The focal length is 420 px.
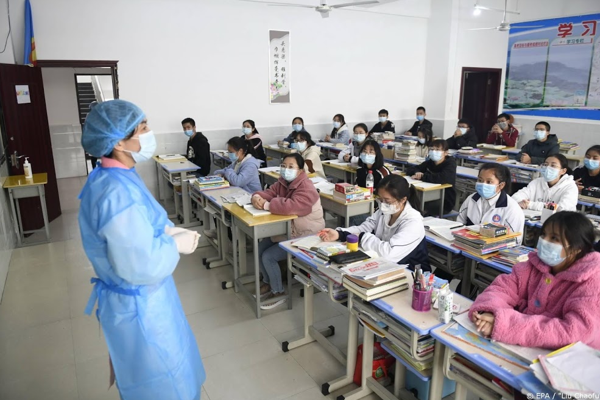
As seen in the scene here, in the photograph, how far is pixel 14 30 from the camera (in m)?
5.99

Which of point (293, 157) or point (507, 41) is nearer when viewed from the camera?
point (293, 157)

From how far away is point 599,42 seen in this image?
845 cm

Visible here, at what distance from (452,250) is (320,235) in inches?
36.9

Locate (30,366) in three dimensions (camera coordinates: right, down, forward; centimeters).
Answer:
(-189, 117, 293)

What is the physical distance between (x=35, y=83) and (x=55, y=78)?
14.3 ft

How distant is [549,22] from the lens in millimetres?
9172

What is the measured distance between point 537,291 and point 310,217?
199 cm

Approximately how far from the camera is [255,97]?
821cm

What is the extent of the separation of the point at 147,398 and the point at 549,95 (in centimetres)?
1040

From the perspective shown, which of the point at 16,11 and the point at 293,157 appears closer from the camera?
the point at 293,157

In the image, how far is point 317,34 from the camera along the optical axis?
28.2 ft

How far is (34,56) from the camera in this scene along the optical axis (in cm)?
598

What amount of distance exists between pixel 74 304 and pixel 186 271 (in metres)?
1.09

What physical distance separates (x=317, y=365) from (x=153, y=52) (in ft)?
20.3

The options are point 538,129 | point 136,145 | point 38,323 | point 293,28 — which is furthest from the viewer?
point 293,28

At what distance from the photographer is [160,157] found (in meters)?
6.84

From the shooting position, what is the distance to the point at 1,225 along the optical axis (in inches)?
171

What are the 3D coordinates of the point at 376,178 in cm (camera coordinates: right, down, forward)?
(90, -25, 497)

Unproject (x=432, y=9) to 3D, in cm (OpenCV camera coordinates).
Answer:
(309, -446, 978)

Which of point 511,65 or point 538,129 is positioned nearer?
point 538,129

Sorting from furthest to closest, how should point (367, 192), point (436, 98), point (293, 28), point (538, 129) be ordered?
point (436, 98), point (293, 28), point (538, 129), point (367, 192)

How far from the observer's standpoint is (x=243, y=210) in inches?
146
